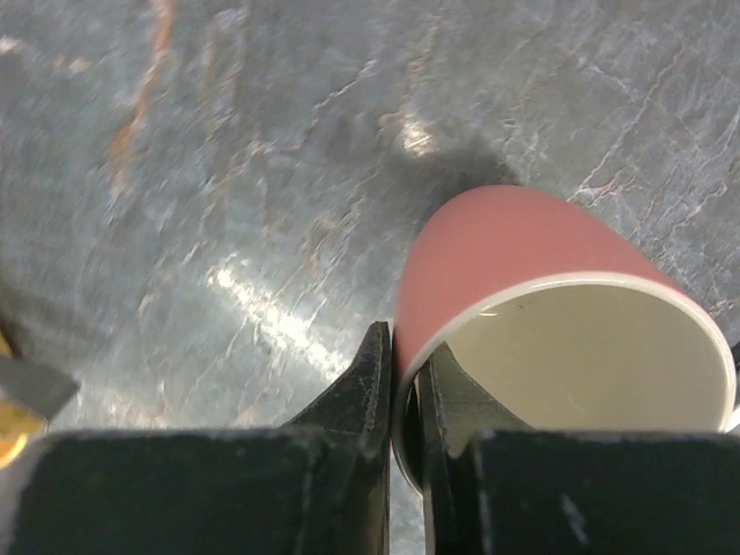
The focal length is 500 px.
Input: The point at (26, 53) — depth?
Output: About 197 millimetres
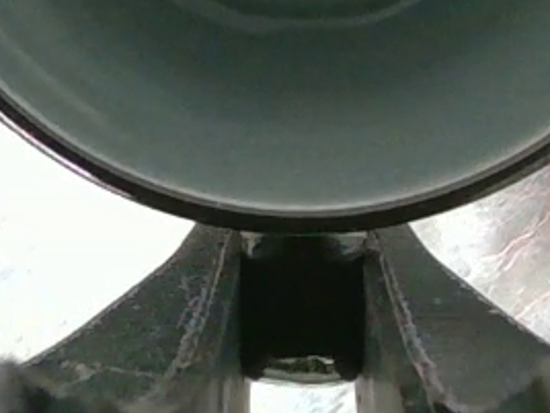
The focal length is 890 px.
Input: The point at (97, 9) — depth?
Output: About 123 millimetres
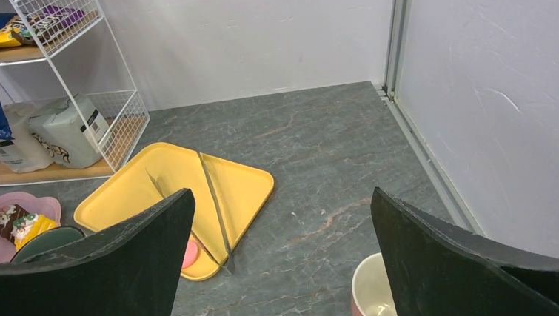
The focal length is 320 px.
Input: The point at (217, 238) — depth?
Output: About 490 millimetres
